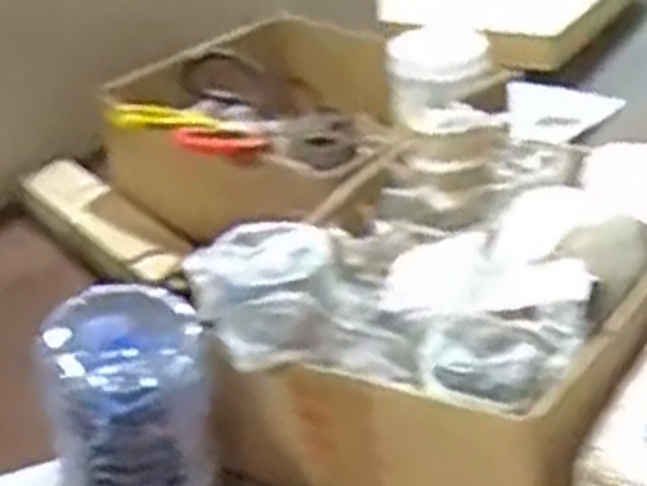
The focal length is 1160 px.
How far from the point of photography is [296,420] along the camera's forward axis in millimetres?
691

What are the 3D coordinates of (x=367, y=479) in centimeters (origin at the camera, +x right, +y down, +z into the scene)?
(2.6, 14.2, 69.0)

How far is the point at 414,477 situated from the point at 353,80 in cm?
66.1

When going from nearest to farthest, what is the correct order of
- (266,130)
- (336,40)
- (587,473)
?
(587,473) < (266,130) < (336,40)

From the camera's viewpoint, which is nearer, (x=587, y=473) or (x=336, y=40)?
(x=587, y=473)

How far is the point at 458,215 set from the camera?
2.733 feet

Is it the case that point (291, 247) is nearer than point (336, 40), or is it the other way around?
point (291, 247)

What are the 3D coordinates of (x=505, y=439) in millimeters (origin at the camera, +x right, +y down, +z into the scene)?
(98, 106, 616)

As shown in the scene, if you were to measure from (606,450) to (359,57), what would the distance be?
2.341 ft

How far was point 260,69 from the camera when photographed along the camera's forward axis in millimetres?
1163

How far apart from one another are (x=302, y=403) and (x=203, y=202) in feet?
1.57

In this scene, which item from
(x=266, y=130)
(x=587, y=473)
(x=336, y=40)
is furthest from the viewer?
(x=336, y=40)

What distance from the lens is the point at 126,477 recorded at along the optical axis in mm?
712

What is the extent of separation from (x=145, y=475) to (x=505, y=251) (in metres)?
0.27

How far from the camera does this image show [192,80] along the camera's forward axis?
1.11 m

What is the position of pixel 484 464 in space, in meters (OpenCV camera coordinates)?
(0.088, 0.121, 0.628)

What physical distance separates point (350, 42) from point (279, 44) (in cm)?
9.8

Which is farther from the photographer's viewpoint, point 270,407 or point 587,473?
point 270,407

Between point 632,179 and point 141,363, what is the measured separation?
14.47 inches

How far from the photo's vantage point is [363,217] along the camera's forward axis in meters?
0.86

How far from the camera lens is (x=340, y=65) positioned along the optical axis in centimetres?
123.5

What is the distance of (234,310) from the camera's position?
693 millimetres

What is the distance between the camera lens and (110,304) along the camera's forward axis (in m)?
0.71
